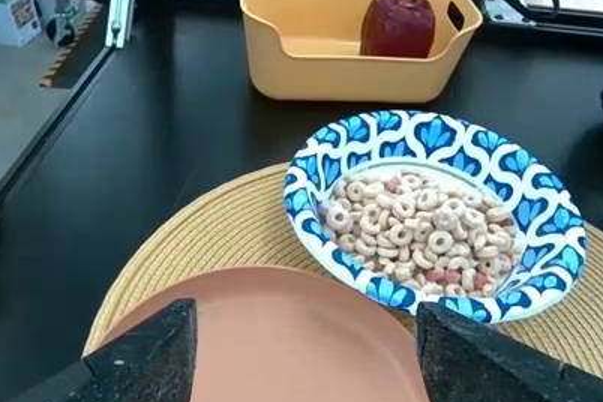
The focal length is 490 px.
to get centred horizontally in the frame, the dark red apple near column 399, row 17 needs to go left.
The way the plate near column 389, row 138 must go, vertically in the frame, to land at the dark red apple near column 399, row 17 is up.
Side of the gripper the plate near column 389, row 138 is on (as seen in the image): right
